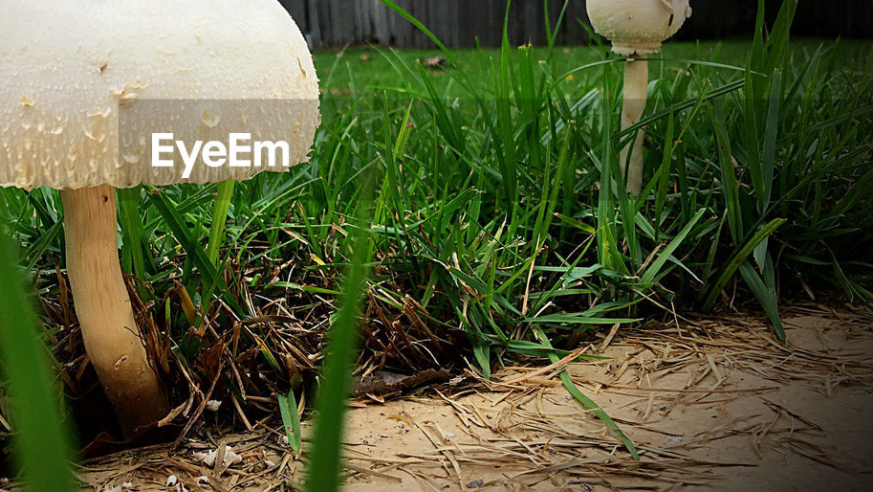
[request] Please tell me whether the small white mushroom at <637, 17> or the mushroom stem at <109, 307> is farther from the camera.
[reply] the small white mushroom
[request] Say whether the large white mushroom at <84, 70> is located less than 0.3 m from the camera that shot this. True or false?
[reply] true
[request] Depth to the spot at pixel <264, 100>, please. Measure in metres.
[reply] roughly 0.231 m
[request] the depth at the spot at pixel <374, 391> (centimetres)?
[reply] roughly 30.7 cm
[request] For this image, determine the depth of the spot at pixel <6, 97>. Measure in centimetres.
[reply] roughly 21.3 cm
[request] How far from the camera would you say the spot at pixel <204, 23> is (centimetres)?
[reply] roughly 22.5 cm
